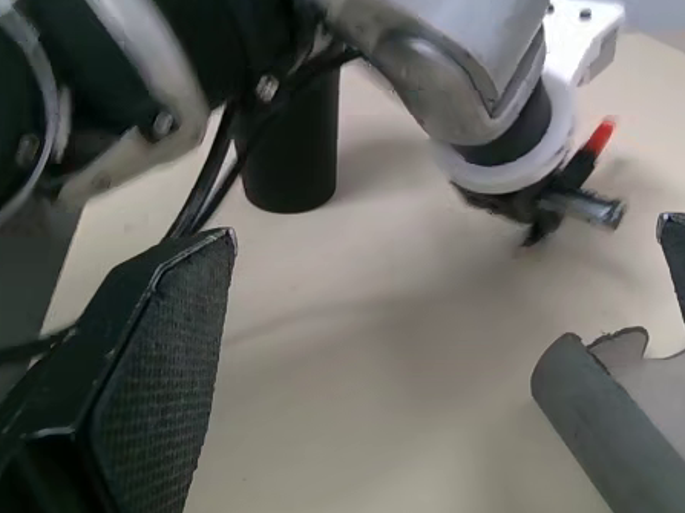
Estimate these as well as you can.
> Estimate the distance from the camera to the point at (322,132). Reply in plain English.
The camera depth at the point at (322,132) is 33.9 cm.
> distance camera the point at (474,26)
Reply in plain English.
The estimated depth of the point at (474,26) from the camera is 17.7 cm.
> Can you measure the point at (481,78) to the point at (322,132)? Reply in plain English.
A string stretched from the point at (481,78) to the point at (322,132) would measure 16.4 cm.
